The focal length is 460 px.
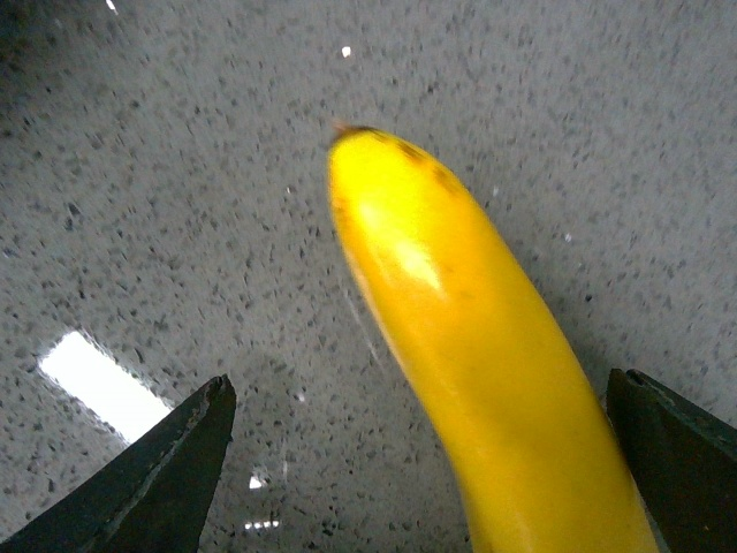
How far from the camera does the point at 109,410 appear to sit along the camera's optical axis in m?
0.120

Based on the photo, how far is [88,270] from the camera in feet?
0.414

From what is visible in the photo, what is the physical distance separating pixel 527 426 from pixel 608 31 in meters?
0.144

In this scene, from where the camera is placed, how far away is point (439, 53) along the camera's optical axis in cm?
14.9

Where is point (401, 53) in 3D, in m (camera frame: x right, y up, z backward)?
(0.010, 0.074, -0.147)

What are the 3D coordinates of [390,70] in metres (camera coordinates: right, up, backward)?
(0.007, 0.067, -0.146)

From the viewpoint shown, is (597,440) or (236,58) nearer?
(597,440)

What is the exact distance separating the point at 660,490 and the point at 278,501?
0.288 feet

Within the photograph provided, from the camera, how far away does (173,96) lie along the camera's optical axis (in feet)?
0.451

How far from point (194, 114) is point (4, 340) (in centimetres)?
8.1

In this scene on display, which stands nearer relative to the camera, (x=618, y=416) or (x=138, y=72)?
(x=618, y=416)

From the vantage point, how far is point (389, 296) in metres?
0.096

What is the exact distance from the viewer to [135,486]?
0.220ft

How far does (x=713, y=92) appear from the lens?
0.156 meters

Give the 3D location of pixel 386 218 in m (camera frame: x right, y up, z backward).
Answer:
(0.004, 0.013, -0.095)

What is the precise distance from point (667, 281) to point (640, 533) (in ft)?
0.273

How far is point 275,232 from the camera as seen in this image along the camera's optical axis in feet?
0.436

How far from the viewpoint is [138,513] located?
6.6 centimetres

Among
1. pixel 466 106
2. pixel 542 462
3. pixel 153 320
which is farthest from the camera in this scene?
pixel 466 106

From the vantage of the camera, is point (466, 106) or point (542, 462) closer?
point (542, 462)

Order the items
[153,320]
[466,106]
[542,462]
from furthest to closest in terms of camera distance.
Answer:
[466,106], [153,320], [542,462]

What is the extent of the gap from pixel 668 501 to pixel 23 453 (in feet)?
0.484

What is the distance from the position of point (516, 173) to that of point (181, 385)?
117 mm
